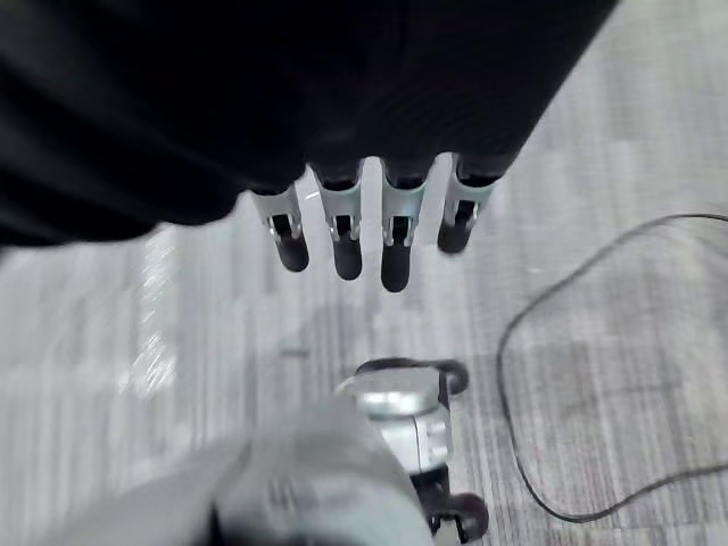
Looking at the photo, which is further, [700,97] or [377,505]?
[700,97]

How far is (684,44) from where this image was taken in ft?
1.874

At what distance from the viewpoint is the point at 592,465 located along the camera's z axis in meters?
0.524

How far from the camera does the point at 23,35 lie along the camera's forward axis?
0.205ft

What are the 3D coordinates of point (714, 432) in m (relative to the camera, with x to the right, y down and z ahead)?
(0.514, 0.199, 0.490)

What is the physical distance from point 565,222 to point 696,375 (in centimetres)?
28.2

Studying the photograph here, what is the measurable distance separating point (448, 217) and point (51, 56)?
0.356 feet

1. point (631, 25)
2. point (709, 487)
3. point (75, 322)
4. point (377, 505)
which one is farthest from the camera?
point (75, 322)

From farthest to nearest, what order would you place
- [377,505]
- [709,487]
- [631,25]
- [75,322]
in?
[75,322] → [631,25] → [709,487] → [377,505]

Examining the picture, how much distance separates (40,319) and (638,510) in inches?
44.23

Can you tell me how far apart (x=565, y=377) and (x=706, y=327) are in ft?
0.672

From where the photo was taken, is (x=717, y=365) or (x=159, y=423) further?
(x=159, y=423)

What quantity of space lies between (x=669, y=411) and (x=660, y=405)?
13 millimetres

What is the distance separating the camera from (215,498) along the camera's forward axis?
15.7cm

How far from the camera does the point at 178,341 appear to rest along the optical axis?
26.04 inches

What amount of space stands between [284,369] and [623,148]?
654mm

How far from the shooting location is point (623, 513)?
0.509 m

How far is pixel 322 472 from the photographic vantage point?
17.3 centimetres

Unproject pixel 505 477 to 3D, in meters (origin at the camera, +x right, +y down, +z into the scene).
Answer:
(0.241, 0.283, 0.544)

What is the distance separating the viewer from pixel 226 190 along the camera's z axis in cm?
7.2

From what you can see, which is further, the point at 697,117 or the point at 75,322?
the point at 75,322

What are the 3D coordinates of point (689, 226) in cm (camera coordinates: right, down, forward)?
(51.3, -9.5, 53.2)

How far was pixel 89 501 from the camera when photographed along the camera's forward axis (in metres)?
0.684
